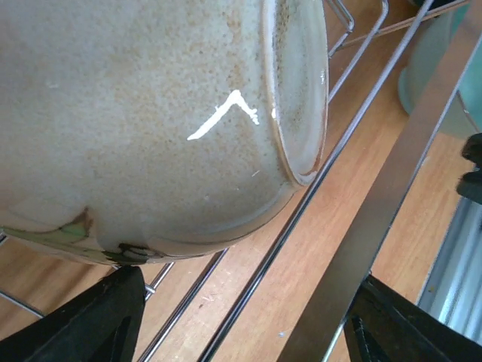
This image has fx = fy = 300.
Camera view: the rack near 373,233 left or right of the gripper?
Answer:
right
